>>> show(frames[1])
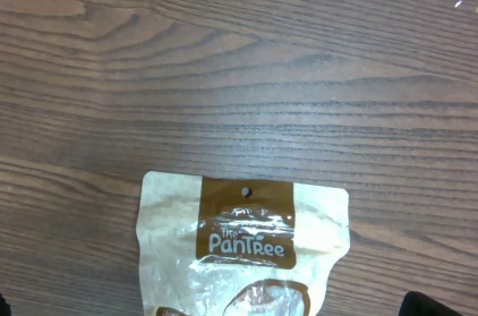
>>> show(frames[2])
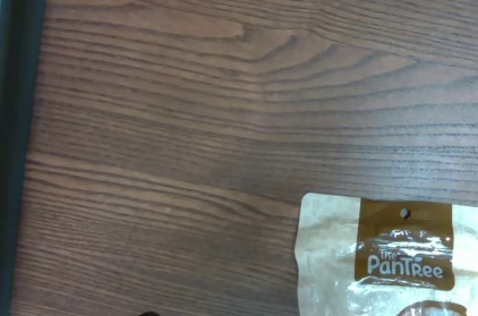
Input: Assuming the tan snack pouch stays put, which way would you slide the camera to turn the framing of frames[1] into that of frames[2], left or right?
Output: left
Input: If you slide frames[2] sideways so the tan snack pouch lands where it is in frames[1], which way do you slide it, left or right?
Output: left
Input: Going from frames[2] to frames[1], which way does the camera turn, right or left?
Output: right
